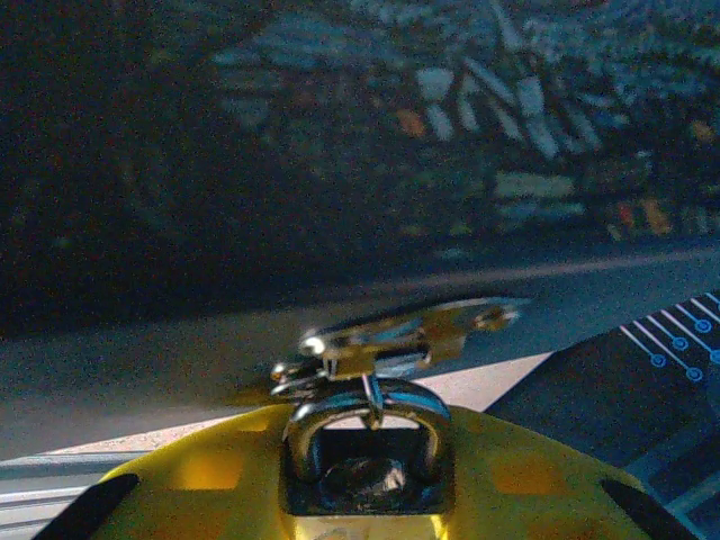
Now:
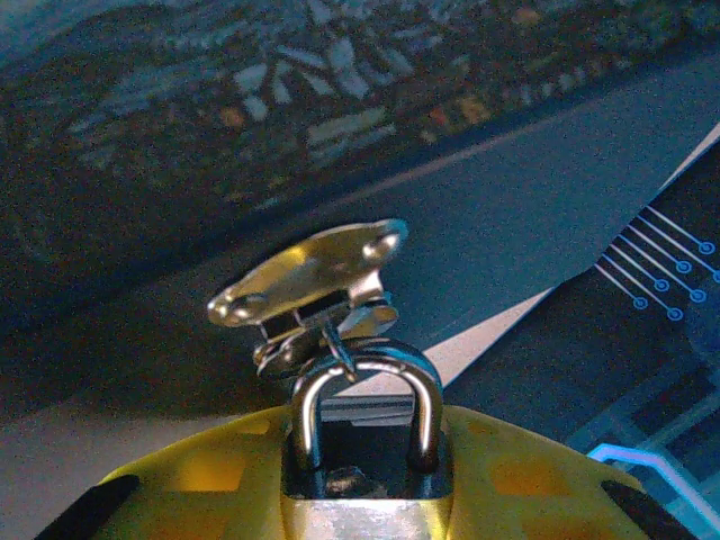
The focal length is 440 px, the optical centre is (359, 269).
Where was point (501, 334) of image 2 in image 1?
[514, 384]
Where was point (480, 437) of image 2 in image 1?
on the gripper
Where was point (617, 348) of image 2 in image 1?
[633, 405]
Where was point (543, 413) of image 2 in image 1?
hidden
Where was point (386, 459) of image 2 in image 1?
moved
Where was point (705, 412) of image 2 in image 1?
out of view
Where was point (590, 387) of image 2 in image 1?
[605, 444]
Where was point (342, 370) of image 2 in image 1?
moved
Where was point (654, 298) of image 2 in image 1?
[672, 356]
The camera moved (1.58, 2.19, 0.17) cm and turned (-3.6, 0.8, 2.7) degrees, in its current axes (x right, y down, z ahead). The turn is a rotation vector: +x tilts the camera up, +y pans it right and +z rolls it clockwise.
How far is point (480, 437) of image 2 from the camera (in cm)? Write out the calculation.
In image 1: it moves with the camera, so can't triangulate
Depth by eye ~ 7.4 cm
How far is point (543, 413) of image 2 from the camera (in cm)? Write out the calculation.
In image 1: hidden, so can't triangulate
Depth by eye ~ 67.1 cm
